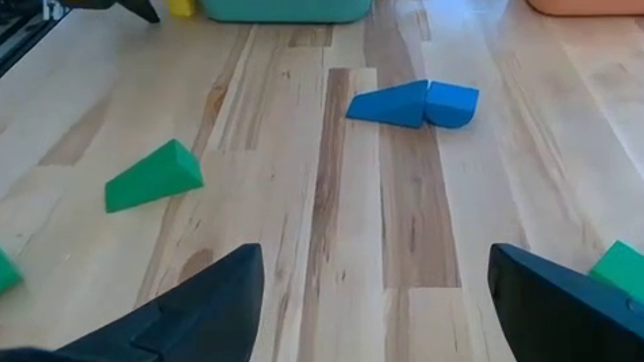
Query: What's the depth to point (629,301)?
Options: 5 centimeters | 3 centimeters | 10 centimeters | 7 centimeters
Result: 7 centimeters
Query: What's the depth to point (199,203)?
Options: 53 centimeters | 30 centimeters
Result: 30 centimeters
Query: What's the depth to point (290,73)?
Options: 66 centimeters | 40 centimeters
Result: 40 centimeters
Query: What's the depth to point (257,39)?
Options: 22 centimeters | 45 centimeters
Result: 45 centimeters
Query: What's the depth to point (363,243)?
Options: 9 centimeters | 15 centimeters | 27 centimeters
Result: 27 centimeters
